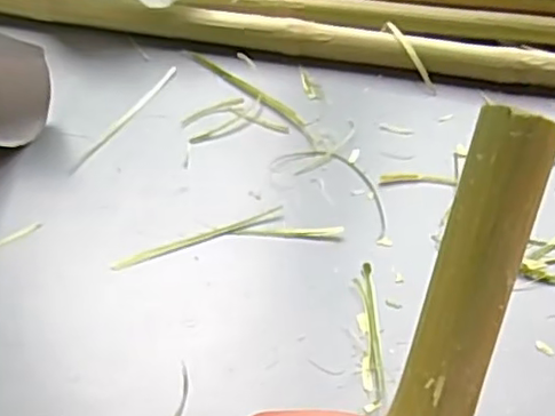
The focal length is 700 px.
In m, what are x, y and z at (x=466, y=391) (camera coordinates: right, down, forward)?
(0.040, 0.039, 0.142)

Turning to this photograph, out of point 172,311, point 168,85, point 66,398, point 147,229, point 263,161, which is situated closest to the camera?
point 66,398

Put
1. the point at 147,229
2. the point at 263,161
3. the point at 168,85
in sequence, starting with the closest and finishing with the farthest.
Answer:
the point at 147,229 → the point at 263,161 → the point at 168,85

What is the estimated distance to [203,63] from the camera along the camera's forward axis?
0.428m

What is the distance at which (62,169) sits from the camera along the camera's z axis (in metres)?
0.363

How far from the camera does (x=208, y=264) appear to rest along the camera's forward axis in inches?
12.59

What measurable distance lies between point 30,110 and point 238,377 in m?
0.194

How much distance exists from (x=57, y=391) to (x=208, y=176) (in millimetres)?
135

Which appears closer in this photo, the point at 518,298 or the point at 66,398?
the point at 66,398

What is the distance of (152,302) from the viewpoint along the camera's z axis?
304 millimetres

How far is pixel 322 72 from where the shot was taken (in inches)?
16.91

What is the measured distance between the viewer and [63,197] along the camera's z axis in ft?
1.148

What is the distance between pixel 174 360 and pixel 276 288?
0.184ft

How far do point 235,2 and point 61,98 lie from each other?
0.414 ft

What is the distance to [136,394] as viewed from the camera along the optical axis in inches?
10.68

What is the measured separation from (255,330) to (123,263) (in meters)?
0.070

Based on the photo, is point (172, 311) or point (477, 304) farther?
point (172, 311)

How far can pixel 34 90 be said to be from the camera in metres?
0.377

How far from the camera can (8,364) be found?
28.0 cm

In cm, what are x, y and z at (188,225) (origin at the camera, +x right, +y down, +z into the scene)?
(-4.2, 0.9, 33.6)

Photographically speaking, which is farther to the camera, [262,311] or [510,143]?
[262,311]

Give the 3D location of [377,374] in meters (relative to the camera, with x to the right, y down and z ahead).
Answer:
(0.041, 0.069, 0.280)

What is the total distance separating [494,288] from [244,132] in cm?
26.3
